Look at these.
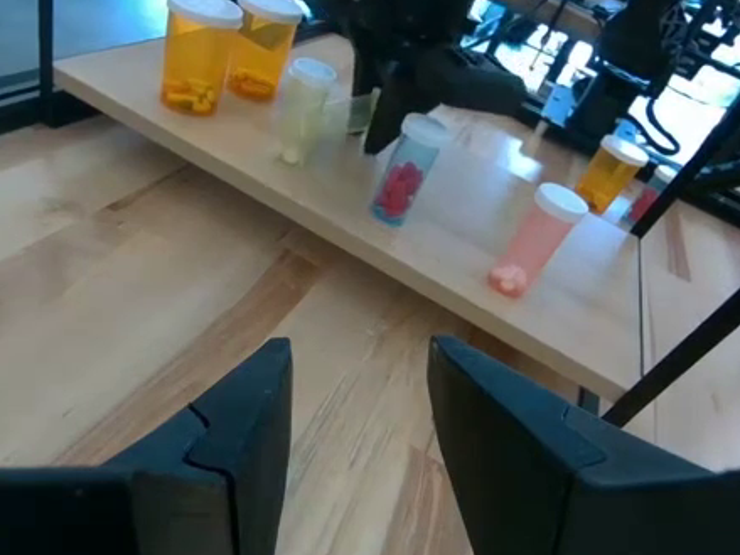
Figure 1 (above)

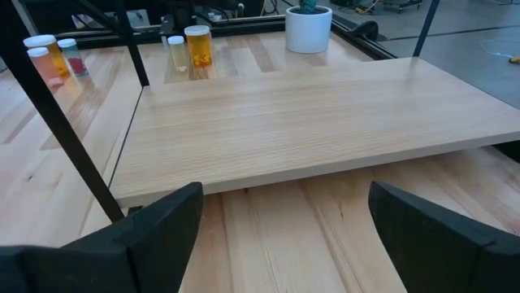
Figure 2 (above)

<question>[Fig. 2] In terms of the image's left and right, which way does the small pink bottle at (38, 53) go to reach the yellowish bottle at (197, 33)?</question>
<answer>Right</answer>
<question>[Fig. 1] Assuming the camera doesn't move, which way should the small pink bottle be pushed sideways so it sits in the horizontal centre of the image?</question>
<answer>Left</answer>
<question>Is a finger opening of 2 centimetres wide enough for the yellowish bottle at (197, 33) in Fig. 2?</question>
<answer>No</answer>
